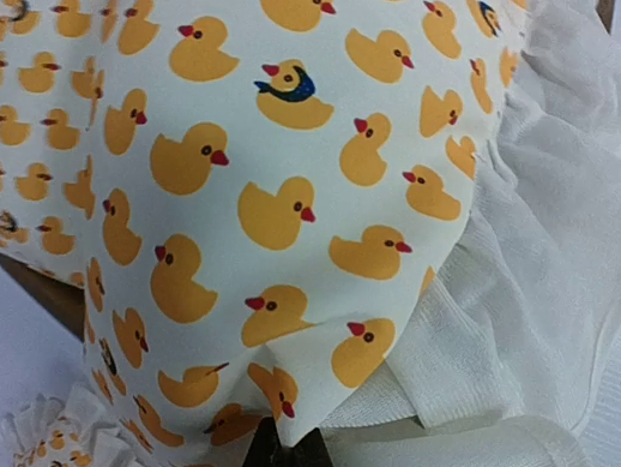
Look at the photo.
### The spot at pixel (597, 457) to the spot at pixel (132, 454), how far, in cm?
Roughly 36.8cm in a straight line.

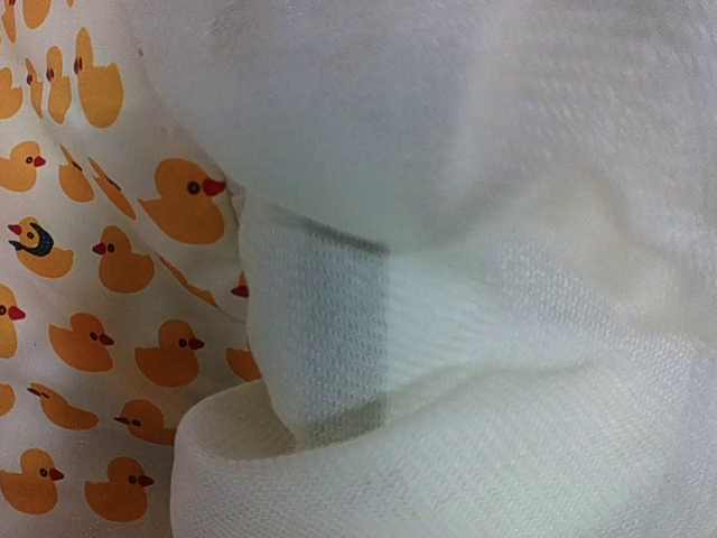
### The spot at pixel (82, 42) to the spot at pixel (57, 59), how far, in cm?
Roughly 3.5cm in a straight line.

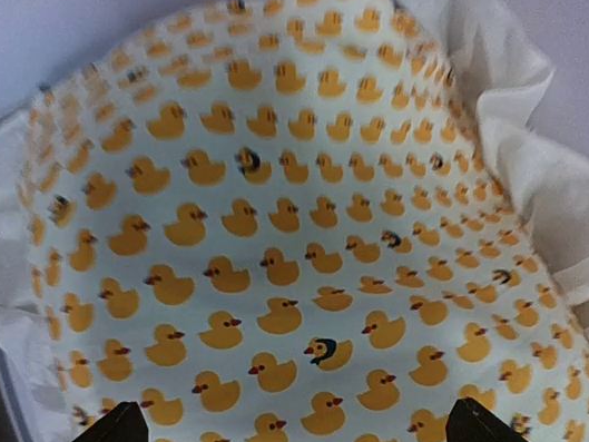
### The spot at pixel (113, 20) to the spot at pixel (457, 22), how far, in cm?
Roughly 28.0cm in a straight line.

